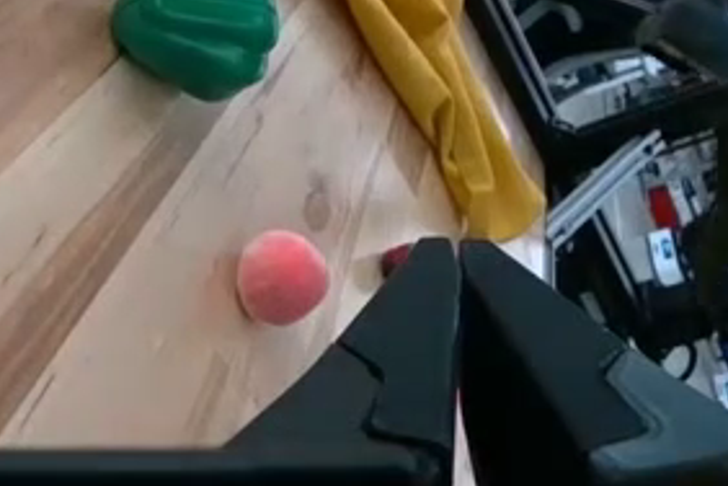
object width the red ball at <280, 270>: 0.032 metres
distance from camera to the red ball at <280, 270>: 0.301 metres
